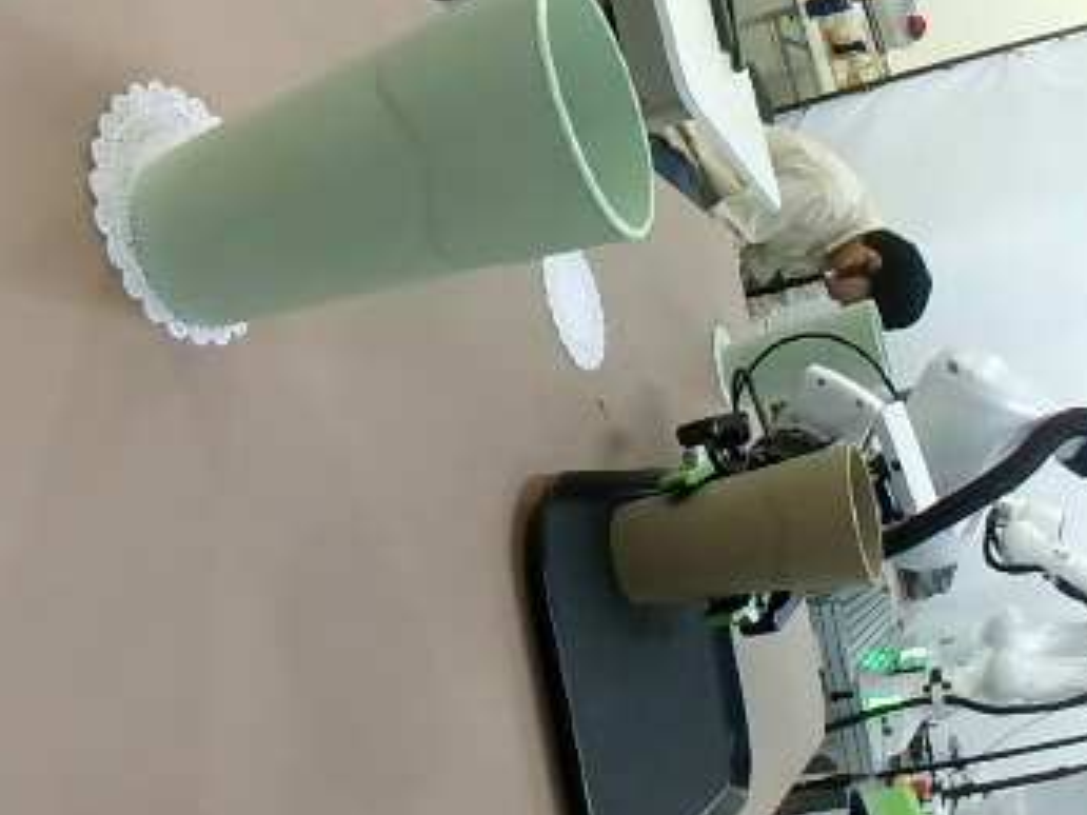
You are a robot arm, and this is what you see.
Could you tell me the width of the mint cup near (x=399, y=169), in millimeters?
I'd estimate 71 mm.
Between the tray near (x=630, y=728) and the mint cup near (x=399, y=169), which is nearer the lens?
That would be the mint cup.
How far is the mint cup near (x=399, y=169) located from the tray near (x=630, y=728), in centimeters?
That's roughly 44.6 cm.
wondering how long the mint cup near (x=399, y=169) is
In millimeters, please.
Probably 173 mm.
